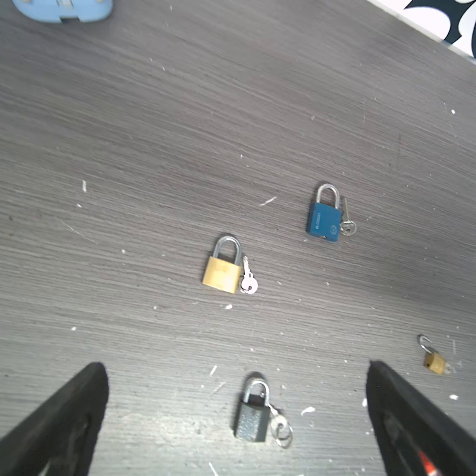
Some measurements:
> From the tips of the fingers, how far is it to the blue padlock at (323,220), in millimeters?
244 millimeters
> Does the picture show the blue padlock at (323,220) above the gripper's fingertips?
yes
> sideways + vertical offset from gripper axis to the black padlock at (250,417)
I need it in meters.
0.018 meters to the right; 0.178 meters down
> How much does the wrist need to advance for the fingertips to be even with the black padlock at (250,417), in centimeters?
9.0 centimeters
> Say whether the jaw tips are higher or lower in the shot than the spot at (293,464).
higher
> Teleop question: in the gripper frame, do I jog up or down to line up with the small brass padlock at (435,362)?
down
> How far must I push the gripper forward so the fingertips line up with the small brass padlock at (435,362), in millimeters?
160 millimeters
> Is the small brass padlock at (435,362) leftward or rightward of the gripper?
right
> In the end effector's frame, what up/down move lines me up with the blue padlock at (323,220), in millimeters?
43 millimeters down
